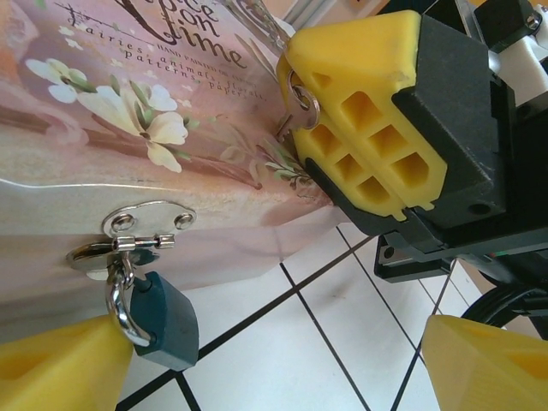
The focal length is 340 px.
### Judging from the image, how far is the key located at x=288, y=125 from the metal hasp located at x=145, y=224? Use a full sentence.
The actual distance between the key located at x=288, y=125 and the metal hasp located at x=145, y=224 is close to 62 mm.

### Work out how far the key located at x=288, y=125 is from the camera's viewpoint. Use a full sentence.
The key located at x=288, y=125 is at a depth of 120 mm.

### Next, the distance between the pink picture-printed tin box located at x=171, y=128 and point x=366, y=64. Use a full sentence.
Measured point to point, the pink picture-printed tin box located at x=171, y=128 and point x=366, y=64 are 55 mm apart.

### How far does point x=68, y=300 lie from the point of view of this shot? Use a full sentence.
The estimated depth of point x=68, y=300 from the camera is 111 mm.

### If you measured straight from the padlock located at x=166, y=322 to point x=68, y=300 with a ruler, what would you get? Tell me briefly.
Straight-line distance, the padlock located at x=166, y=322 to point x=68, y=300: 43 mm.

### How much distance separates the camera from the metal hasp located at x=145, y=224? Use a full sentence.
The photo places the metal hasp located at x=145, y=224 at a depth of 81 mm.

